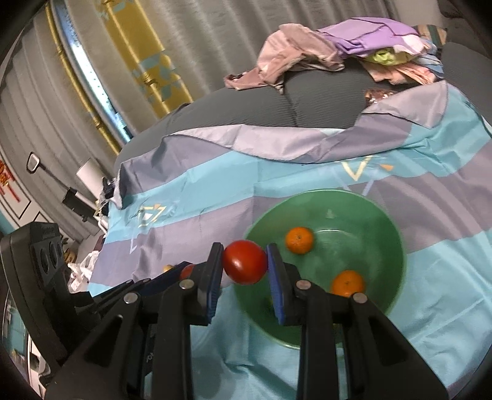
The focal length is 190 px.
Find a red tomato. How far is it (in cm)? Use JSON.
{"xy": [245, 263], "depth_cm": 10.8}
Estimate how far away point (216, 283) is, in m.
0.090
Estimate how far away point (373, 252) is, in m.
0.212
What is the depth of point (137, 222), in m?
0.546
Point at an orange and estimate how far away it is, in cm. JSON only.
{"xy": [299, 239], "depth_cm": 26.1}
